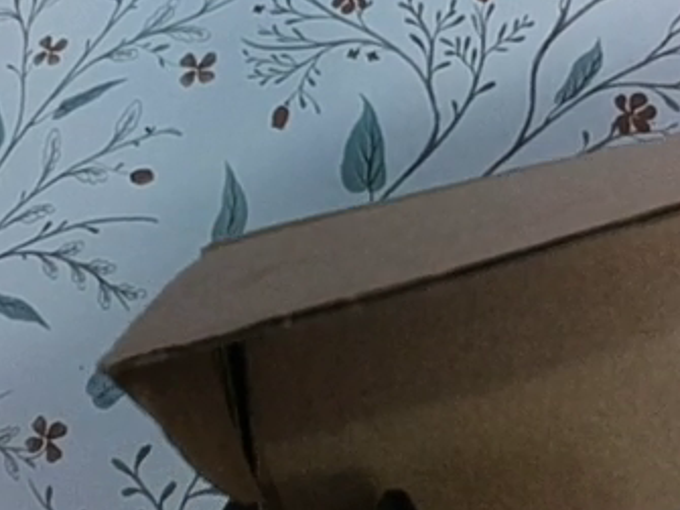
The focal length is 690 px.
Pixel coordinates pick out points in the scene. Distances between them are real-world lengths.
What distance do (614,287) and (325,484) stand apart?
54mm

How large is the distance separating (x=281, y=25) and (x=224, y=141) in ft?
0.15

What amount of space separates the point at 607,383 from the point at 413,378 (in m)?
0.03

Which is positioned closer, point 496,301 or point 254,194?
point 496,301

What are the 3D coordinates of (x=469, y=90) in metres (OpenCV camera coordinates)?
(0.042, -0.052, 0.214)

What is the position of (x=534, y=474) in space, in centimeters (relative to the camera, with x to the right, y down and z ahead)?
(3.1, 3.6, 10.6)

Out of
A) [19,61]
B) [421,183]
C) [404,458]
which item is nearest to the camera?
[404,458]

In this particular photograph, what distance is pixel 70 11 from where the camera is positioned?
240 millimetres

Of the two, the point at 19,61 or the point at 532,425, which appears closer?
the point at 532,425

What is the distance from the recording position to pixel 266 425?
10.3cm

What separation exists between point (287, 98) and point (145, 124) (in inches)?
1.95

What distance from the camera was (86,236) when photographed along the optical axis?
21.7 cm

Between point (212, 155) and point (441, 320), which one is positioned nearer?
point (441, 320)

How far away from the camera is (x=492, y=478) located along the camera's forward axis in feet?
0.35

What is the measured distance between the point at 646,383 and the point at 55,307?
177mm

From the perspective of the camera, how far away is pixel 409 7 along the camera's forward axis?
0.736 feet

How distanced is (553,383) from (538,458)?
0.042ft

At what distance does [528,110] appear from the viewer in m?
0.21

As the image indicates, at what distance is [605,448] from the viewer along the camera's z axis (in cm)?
10.6

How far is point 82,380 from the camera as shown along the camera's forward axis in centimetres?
20.5

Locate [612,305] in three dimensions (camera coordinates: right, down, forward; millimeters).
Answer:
(43, 9, 105)

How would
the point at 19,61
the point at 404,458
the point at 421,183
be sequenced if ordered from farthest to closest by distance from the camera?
the point at 19,61 → the point at 421,183 → the point at 404,458

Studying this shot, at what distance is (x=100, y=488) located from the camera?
19.6cm
